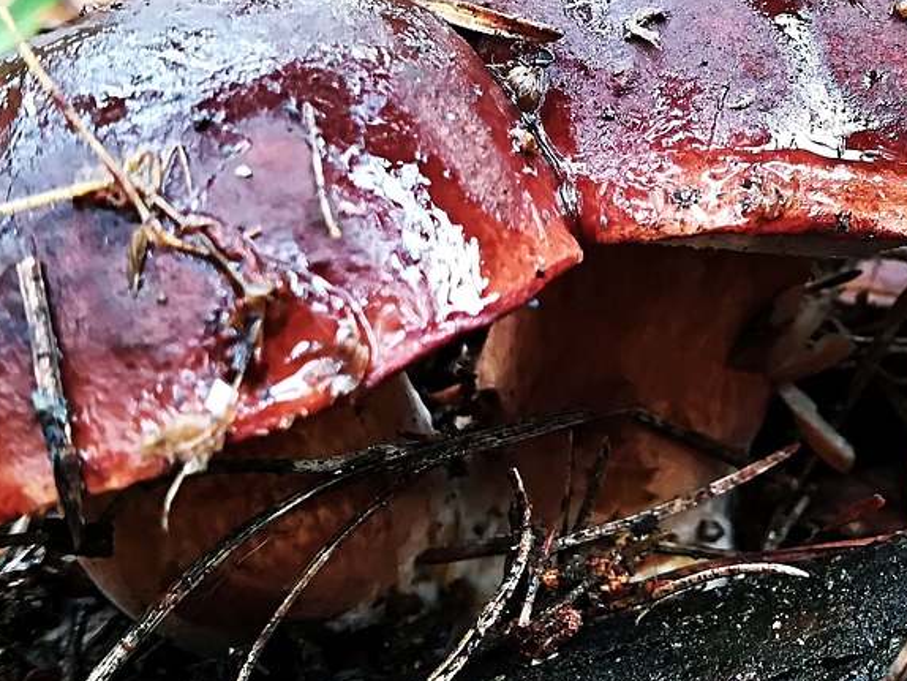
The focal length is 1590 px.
* **farther one between the white mushroom stem near (294, 538) and the mushroom near (174, 280):** the white mushroom stem
* **distance from the mushroom near (174, 280) to the white mushroom stem near (294, 538):** 47 mm
